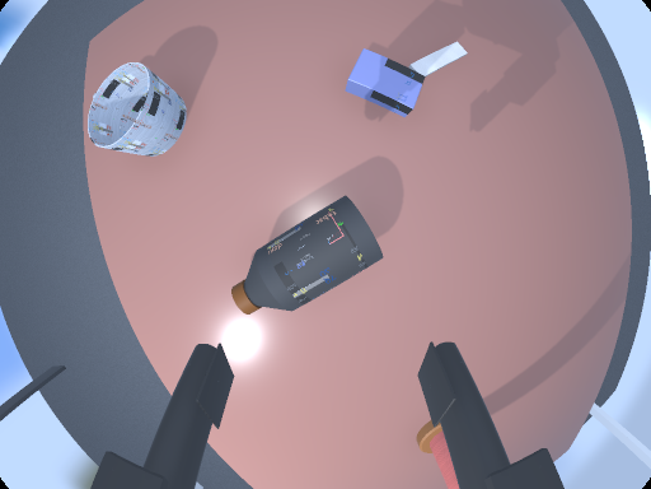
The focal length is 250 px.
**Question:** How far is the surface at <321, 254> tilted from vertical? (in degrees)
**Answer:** 82

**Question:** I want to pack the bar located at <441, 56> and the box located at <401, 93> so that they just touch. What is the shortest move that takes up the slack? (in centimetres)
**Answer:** 1.2

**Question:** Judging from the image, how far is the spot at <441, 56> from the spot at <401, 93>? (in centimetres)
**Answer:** 10.0

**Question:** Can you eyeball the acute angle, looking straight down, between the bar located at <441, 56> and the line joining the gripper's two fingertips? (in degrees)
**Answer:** 38

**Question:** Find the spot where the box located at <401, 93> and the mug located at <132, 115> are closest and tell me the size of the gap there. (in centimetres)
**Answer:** 17.0

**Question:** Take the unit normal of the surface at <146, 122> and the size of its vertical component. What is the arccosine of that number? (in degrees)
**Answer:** 89

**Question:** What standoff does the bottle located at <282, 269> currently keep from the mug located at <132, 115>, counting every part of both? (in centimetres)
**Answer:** 15.0

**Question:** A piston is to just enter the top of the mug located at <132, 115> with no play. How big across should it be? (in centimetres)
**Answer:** 8.2

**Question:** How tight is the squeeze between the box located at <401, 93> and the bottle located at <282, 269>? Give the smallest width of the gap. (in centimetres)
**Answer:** 10.4

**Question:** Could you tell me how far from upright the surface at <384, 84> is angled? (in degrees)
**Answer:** 90

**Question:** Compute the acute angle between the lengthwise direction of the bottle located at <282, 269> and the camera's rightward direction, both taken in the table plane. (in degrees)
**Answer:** 31

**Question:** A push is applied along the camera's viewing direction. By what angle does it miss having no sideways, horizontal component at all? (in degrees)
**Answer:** 9

